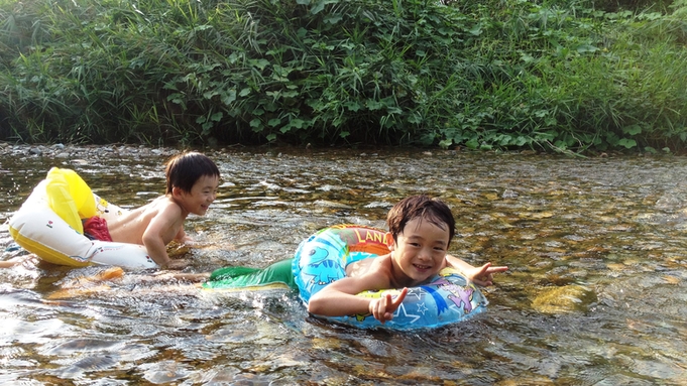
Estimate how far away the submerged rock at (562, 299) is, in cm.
328.7
